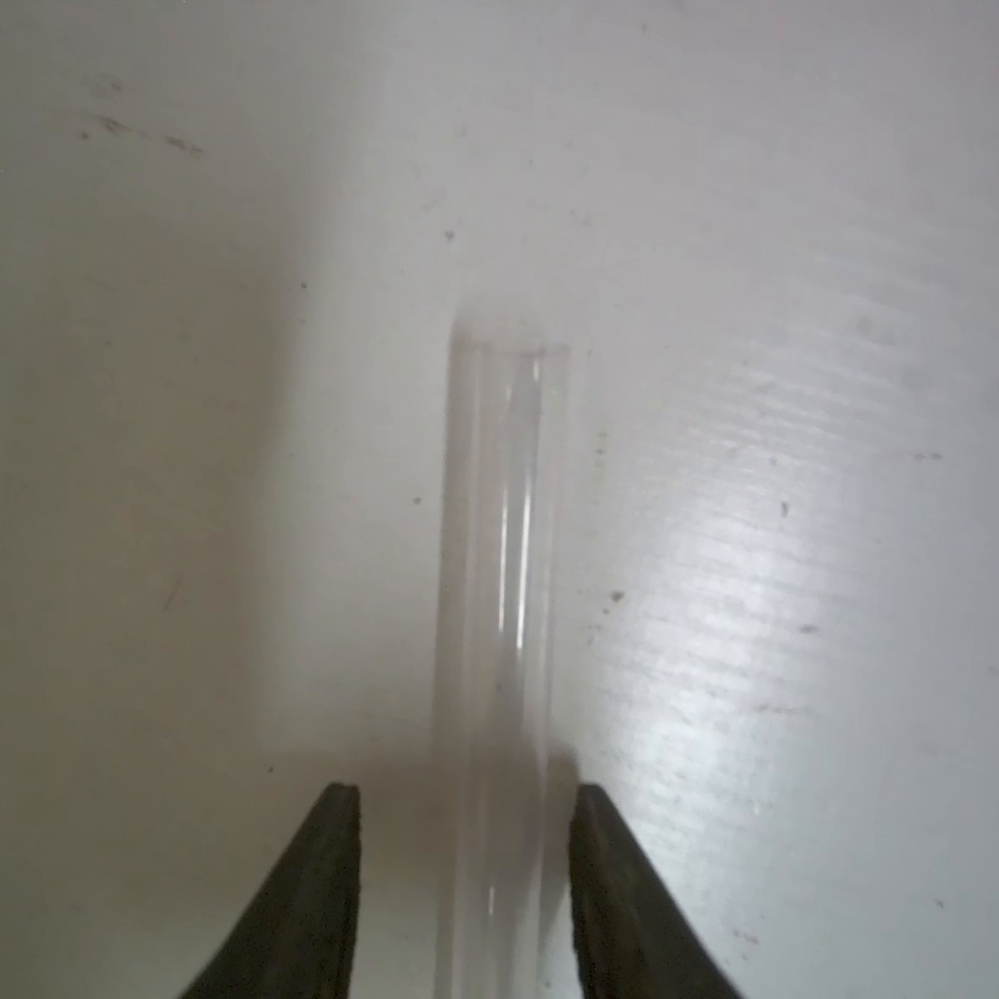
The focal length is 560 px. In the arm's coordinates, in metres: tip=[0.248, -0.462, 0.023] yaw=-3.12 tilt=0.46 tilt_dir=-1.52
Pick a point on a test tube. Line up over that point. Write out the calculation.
Test tube: pixel (509, 428)
Where the gripper would land: (467, 799)
Gap right in the picture ≈ 0.007 m
Gap up in the picture ≈ 0.062 m
Picture right, in the arm's axes = (cos(yaw), sin(yaw)) = (cos(-3.12), sin(-3.12)) = (-1.000, -0.022)
Picture up, in the arm's axes = (-sin(yaw), cos(yaw)) = (0.022, -1.000)
Move = gap right × picture right + gap up × picture up = 0.007 × (-1.000, -0.022) + 0.062 × (0.022, -1.000) = (-0.006, -0.062) m
Target = tip + move = (0.248, -0.462) + (-0.006, -0.062) = (0.242, -0.524) m
Length of the move = √((-0.006)² + (-0.062)²) = 0.062 m
Lined up before the move (within 0.02 m)? 0.062 ≥ 0.02, so no
